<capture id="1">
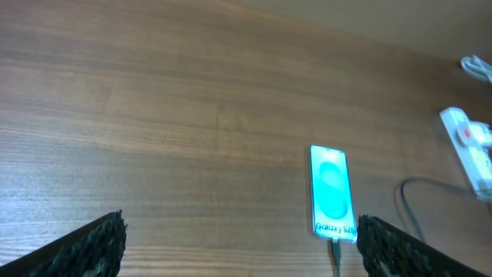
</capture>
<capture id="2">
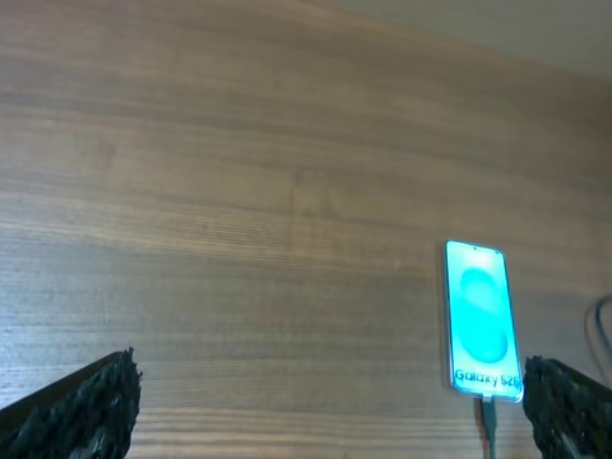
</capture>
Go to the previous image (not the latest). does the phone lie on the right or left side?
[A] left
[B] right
B
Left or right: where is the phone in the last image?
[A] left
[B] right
B
